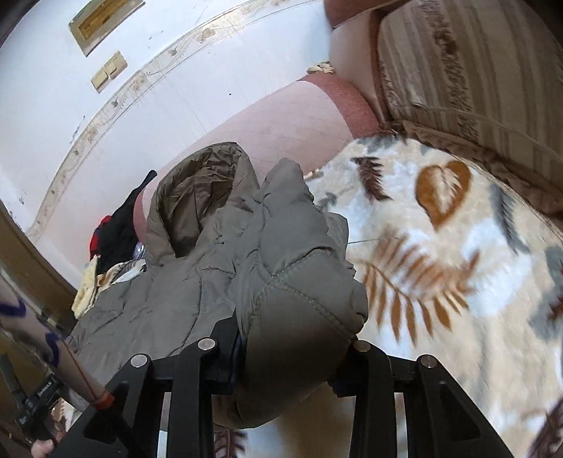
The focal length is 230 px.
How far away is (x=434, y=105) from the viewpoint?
0.337m

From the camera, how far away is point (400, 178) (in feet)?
1.162

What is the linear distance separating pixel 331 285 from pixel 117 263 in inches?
34.23

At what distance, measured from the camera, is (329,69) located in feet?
2.074

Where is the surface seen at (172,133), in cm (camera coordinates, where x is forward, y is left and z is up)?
(73.6, 41.1, 36.8)

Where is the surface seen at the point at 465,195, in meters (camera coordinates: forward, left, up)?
(0.252, -0.270, 0.053)

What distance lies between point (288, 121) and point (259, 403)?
22.71 inches

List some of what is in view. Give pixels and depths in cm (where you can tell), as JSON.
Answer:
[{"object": "striped cushion", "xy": [471, 59]}, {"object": "pink padded headboard", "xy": [285, 122], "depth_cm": 53.6}]

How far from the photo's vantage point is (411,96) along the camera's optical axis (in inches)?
15.20

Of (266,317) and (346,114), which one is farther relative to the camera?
(346,114)

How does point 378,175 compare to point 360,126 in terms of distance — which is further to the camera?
point 360,126

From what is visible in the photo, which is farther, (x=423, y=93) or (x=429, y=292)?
(x=423, y=93)

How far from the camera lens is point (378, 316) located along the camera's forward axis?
218 millimetres

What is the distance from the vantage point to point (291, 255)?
87mm

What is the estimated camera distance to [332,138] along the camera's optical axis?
1.765 feet

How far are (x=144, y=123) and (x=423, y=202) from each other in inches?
36.01

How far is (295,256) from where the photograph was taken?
0.086 meters

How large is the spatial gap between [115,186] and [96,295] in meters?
0.474
